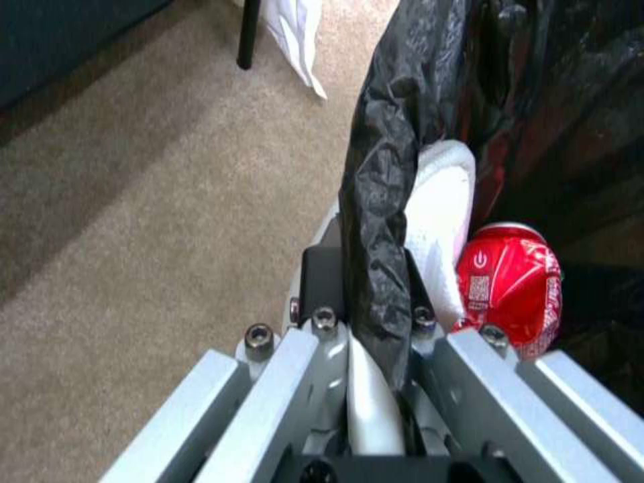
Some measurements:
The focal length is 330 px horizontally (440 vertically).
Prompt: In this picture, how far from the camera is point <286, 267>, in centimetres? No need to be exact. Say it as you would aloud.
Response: Forty-seven centimetres

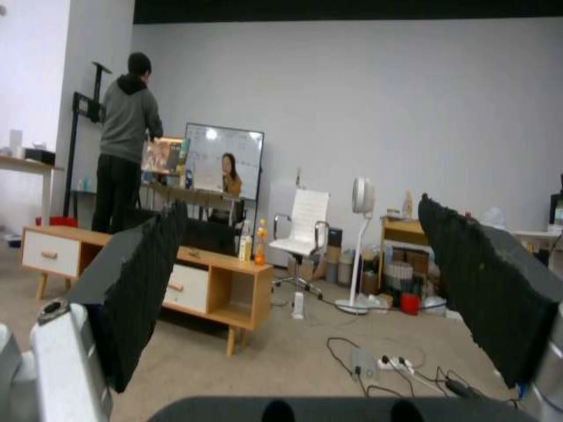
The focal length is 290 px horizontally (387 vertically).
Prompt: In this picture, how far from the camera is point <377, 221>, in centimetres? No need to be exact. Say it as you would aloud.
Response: Four hundred forty-one centimetres

